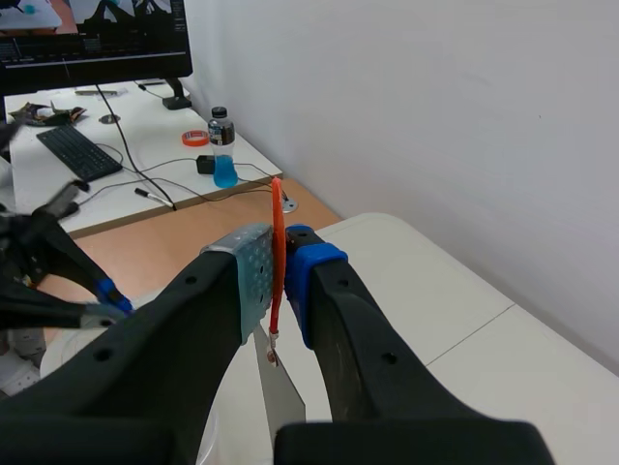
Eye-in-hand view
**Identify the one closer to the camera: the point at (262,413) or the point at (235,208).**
the point at (262,413)

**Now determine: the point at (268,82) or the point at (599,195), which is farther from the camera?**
the point at (268,82)

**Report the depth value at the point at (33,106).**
1.369 m

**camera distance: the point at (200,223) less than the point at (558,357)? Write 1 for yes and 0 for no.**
0

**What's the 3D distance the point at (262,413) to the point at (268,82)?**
0.935 m

